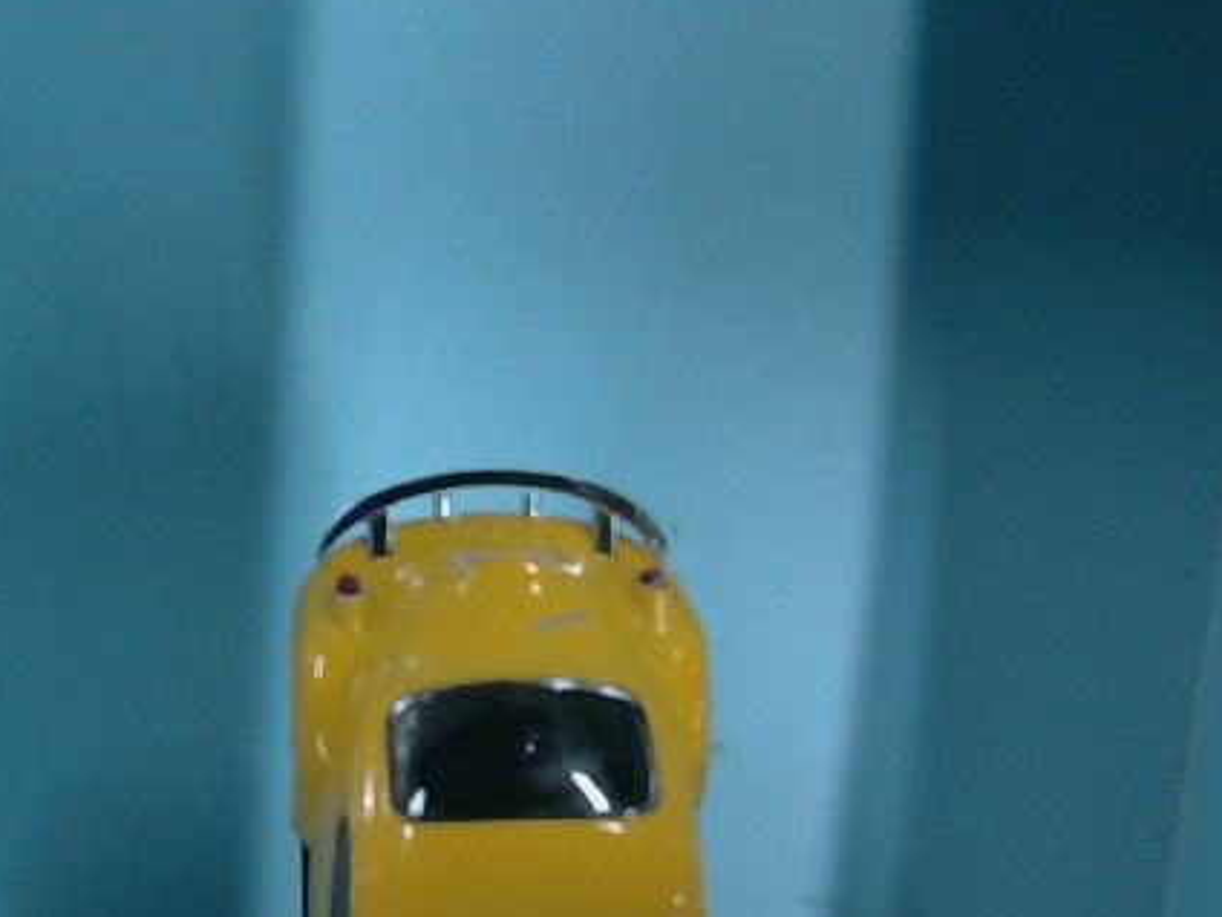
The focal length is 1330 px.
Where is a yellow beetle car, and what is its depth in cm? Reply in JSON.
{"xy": [500, 653], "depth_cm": 14.1}
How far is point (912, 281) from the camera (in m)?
0.218
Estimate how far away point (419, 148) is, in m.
0.213
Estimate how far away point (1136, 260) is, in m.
0.219
